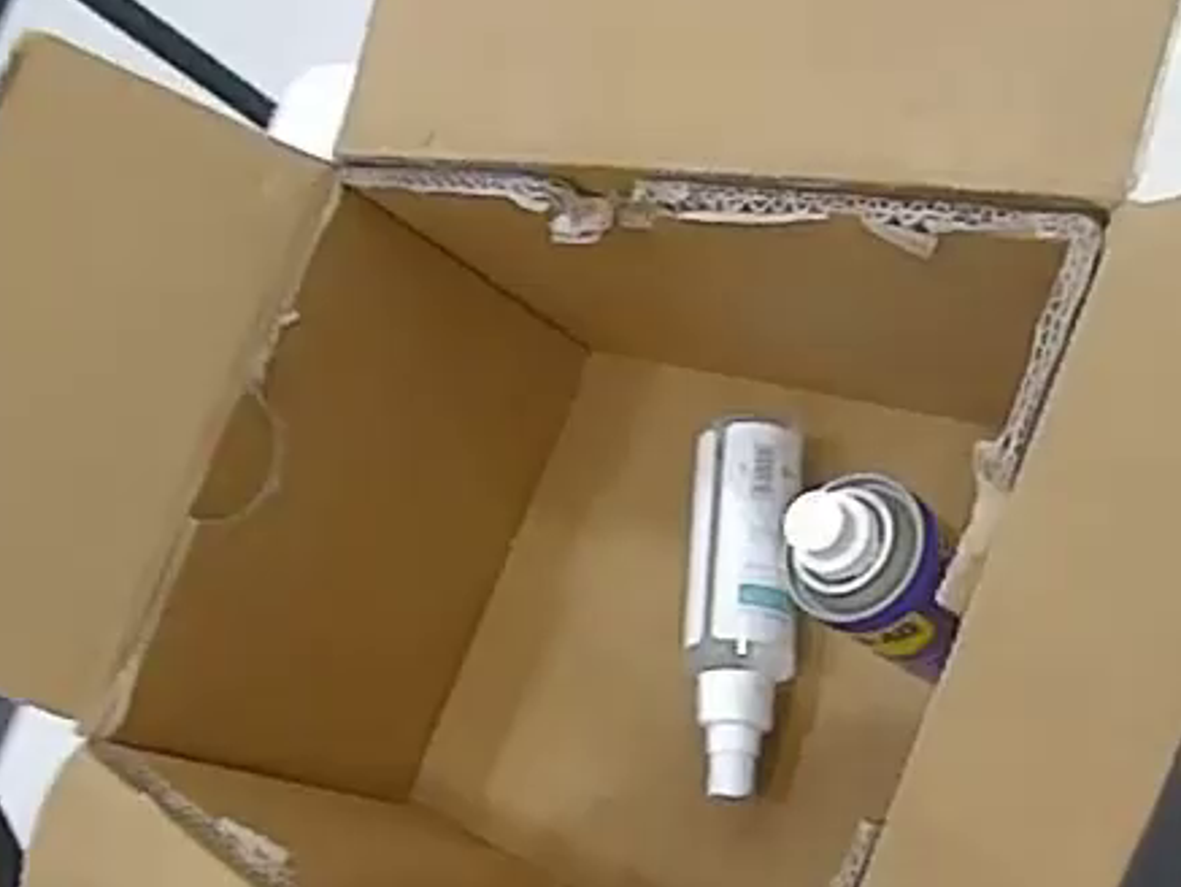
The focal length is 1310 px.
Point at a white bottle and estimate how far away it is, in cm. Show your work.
Location: (731, 590)
Edge pixels: (739, 802), (745, 418)
Apparent span = √((745 − 739)² + (802 − 418)²) = 384 px
True span ≈ 13.5 cm
Depth = focal length × true span ÷ apparent span = 1310 × 13.5 ÷ 384 = 46.1 cm
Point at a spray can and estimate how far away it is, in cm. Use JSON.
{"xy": [879, 569], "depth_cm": 39.5}
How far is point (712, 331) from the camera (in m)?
0.482
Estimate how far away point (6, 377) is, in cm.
46.4
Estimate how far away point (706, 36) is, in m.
0.365
